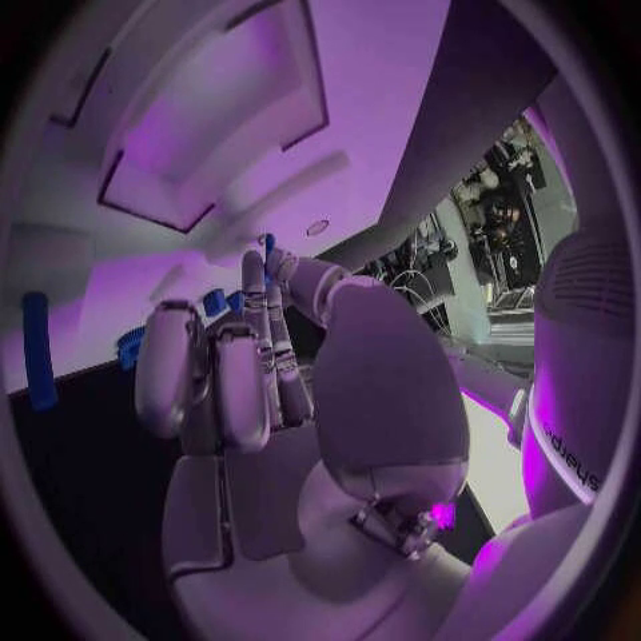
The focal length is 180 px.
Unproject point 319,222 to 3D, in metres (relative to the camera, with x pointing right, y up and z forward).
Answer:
(0.003, 0.071, 0.158)

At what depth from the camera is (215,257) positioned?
0.12 meters

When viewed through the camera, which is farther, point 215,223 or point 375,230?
point 375,230

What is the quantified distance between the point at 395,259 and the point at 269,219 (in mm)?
716

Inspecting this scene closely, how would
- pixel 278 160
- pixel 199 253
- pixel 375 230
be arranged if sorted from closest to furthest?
1. pixel 278 160
2. pixel 199 253
3. pixel 375 230

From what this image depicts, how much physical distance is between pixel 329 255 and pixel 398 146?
7.74 inches

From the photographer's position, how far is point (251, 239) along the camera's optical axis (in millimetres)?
126

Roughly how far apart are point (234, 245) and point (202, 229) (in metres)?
0.03

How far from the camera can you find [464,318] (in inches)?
91.74

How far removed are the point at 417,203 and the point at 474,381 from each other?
39.2 cm

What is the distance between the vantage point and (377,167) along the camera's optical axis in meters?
0.12

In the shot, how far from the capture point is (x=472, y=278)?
90.09 inches

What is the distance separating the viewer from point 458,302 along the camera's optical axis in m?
2.33

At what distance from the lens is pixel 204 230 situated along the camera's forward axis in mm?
91

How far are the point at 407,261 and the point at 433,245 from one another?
959 mm

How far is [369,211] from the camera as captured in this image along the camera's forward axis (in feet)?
0.63

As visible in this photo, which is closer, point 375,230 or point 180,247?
point 180,247

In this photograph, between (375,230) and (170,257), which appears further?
(375,230)

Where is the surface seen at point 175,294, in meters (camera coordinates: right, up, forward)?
(-0.126, 0.017, 0.132)

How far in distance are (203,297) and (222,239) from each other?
3.32 inches

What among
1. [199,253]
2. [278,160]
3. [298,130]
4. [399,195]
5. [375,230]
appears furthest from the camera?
[375,230]

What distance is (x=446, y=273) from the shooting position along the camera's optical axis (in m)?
1.26

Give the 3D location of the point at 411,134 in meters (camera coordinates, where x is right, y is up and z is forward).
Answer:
(0.067, 0.104, 0.091)
